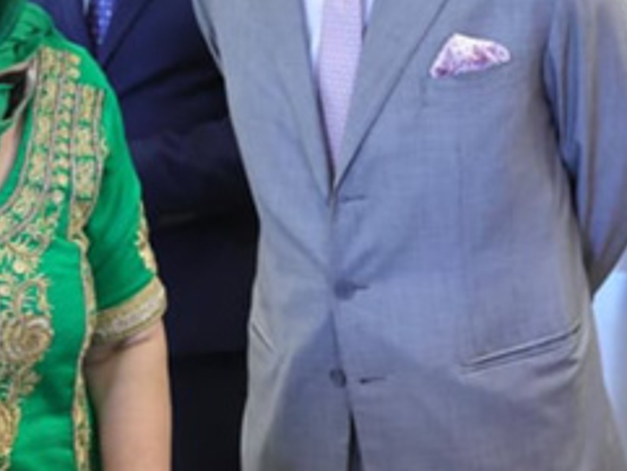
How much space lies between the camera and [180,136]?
2.52 meters

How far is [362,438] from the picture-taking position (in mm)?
2164

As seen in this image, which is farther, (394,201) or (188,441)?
(188,441)

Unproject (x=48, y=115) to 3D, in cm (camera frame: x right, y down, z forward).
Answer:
(-24, -11, 186)

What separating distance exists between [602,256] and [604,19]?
0.29 m

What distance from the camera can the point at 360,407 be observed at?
2.15m

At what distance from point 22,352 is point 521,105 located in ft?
2.00

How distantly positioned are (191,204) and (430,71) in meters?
0.53

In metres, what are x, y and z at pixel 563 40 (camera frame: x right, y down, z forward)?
(0.26, -0.20, 2.09)

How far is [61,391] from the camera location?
6.07 feet

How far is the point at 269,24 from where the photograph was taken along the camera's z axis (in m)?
2.20

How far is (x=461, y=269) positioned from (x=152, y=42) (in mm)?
645

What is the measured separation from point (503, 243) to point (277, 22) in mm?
350

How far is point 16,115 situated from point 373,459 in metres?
0.58

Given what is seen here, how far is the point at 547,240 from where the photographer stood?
2137 millimetres

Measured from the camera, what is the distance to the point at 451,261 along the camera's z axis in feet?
6.91

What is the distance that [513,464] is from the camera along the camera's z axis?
2132 mm

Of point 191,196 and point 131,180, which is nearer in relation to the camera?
point 131,180

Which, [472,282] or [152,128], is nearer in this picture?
[472,282]

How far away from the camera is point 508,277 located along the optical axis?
211cm

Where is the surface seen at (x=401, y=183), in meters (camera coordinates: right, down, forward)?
(0.09, -0.05, 2.10)
